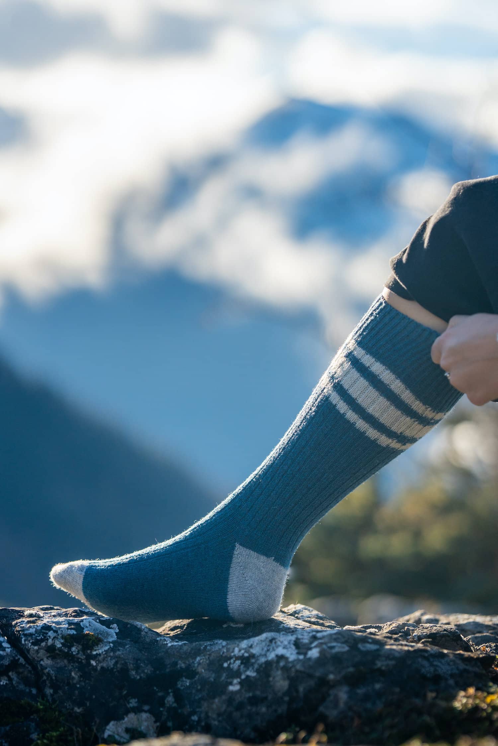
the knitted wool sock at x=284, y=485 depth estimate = 97.3 cm
